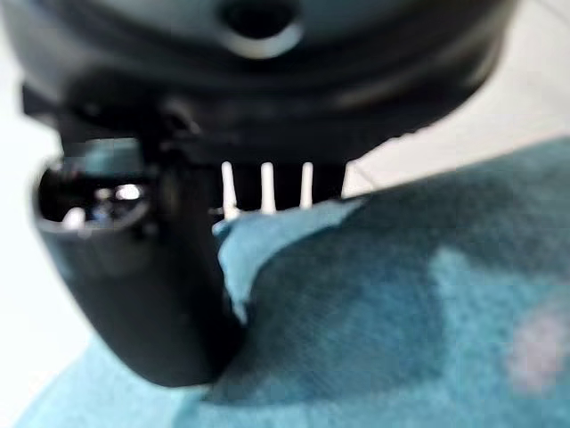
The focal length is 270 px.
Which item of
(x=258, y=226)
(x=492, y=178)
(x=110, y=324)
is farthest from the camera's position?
(x=258, y=226)

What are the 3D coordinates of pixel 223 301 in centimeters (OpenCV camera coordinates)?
(-1.8, 2.4, 8.0)

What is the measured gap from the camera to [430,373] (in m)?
0.07

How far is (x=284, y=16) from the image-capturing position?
42mm

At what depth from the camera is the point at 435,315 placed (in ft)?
0.25

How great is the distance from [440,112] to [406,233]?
0.04m

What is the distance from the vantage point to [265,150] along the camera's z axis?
0.222 ft

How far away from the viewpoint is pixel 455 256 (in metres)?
0.08

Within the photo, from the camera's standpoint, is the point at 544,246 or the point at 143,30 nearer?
the point at 143,30

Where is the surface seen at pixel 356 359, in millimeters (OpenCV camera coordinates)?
(21, 39, 77)

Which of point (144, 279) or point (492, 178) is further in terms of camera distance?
point (492, 178)

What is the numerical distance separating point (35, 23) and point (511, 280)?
0.372 feet

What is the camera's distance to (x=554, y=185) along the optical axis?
0.269 feet

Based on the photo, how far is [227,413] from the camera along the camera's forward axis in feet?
0.28

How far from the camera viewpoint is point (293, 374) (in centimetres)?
8.1

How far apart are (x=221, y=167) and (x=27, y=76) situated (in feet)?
0.20

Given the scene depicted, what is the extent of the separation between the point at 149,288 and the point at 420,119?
0.247 feet

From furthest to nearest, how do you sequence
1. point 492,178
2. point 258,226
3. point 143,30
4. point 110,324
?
point 258,226, point 492,178, point 110,324, point 143,30

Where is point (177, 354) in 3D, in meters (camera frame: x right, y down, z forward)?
(-0.030, 0.037, 0.076)

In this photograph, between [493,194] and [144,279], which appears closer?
[144,279]

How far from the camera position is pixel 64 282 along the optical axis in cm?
6.2

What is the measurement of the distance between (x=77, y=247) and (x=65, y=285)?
0.050 ft

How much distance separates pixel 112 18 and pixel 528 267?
4.14 inches
